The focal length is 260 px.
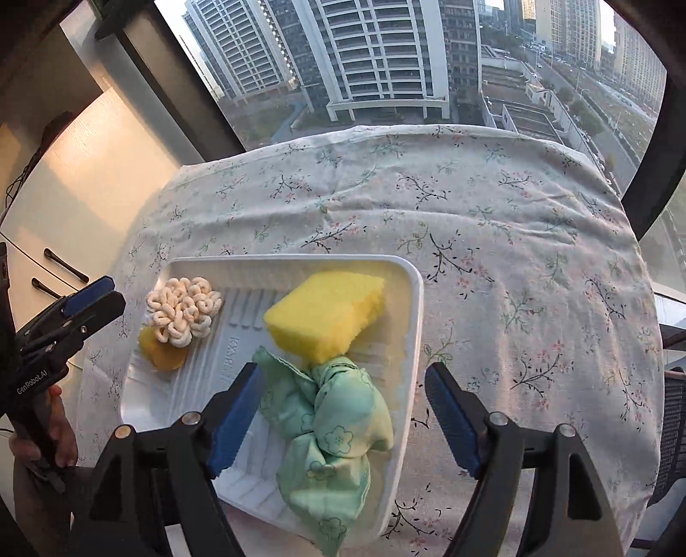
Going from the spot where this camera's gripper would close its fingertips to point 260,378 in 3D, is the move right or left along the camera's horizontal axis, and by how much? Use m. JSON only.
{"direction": "left", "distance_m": 0.038}

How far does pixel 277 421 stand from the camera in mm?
148

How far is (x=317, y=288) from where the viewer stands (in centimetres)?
17.3

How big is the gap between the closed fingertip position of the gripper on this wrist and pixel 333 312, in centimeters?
3.6

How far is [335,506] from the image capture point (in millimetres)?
97

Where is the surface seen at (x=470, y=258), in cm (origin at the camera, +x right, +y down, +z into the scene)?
(10.3, -3.2, 19.6)

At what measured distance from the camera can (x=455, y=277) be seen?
0.194 metres

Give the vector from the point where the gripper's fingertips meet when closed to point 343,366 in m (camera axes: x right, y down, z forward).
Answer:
(-0.001, 0.001, 0.010)

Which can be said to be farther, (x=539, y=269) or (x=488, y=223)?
(x=488, y=223)

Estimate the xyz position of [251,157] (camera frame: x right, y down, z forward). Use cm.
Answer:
(-14.4, -21.9, 35.2)

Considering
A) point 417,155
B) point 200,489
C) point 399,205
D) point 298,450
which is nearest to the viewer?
point 200,489

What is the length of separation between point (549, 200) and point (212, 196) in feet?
1.418

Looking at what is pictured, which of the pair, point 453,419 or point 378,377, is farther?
point 378,377

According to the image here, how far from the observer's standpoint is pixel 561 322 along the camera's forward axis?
153mm

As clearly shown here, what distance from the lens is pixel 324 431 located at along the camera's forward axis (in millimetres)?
116

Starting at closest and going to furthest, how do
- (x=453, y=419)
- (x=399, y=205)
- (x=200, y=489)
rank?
(x=200, y=489), (x=453, y=419), (x=399, y=205)

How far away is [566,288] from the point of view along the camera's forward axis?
0.529 ft

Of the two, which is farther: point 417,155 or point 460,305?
point 417,155

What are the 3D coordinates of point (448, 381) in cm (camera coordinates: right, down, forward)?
(4.1, 3.3, 9.3)

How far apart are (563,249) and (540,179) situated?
9.7cm

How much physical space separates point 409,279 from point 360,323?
4.4 centimetres

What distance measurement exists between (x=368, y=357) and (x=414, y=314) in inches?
1.91

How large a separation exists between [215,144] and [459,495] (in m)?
0.795

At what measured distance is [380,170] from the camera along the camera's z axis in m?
0.264

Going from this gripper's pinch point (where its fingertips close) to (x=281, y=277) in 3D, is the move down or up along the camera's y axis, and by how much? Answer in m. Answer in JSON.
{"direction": "up", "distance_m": 0.053}

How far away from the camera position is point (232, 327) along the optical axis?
8.86 inches

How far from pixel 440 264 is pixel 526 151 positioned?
21.0 cm
